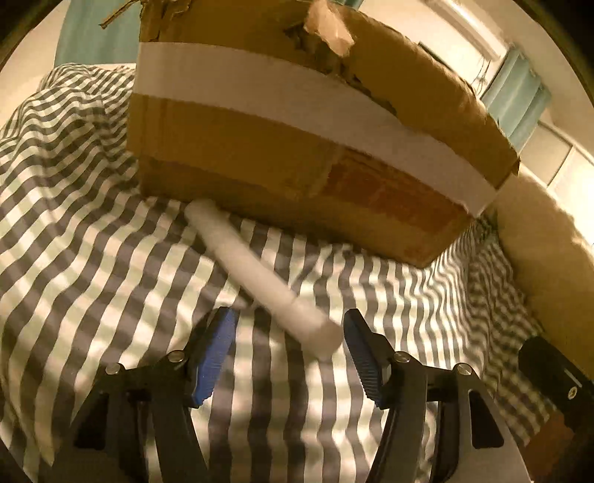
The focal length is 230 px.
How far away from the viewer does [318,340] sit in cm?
11.8

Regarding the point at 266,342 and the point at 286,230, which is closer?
the point at 266,342

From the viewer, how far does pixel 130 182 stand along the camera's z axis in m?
0.14

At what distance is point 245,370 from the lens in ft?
0.33

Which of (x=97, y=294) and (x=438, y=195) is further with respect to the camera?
(x=438, y=195)

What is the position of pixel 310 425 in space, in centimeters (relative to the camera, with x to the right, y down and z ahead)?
(1.1, 8.8, 9.4)

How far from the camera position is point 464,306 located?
21.8 cm

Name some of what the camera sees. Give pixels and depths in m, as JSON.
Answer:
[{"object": "checked cloth", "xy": [93, 223], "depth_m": 0.104}, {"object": "white tube", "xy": [260, 279], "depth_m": 0.126}, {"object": "cardboard box", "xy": [297, 149], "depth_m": 0.107}]

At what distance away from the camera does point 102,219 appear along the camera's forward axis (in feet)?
0.36

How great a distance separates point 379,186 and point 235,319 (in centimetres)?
11.2

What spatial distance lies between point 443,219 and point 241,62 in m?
0.17

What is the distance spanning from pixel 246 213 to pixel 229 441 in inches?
5.36

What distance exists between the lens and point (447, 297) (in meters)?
0.20

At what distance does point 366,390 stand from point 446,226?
0.468ft

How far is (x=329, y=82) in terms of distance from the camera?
0.07 meters

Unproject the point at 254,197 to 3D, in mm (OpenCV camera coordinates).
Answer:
(-21, -35, 138)

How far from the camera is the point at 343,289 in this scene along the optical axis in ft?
0.51

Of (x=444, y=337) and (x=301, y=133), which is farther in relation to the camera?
(x=444, y=337)
